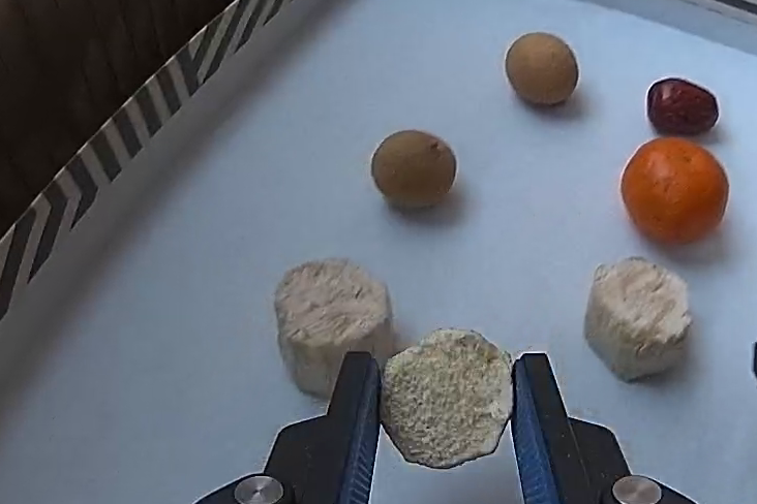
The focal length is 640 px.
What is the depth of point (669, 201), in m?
0.178
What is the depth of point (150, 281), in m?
0.179
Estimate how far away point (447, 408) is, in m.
0.116
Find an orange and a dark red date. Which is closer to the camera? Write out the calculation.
Orange: pixel (676, 185), depth ≈ 17.8 cm
Dark red date: pixel (676, 105), depth ≈ 21.6 cm
Compare the depths: 17.8 < 21.6
Answer: orange
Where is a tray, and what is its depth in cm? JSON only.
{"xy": [101, 376], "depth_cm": 15.8}
